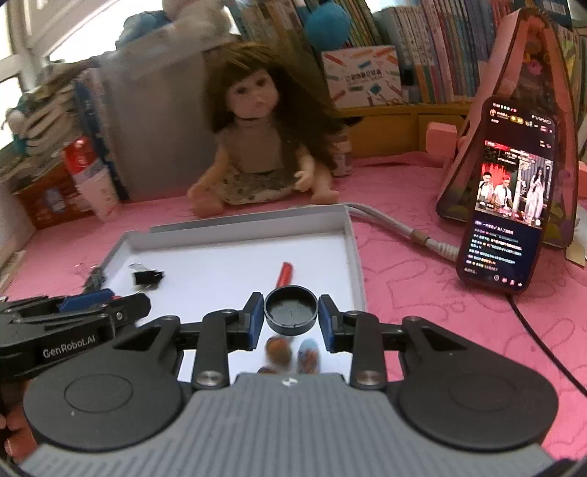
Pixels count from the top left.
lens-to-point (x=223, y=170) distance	39.9 centimetres
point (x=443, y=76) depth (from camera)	35.1 centimetres
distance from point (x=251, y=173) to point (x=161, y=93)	23.6 centimetres
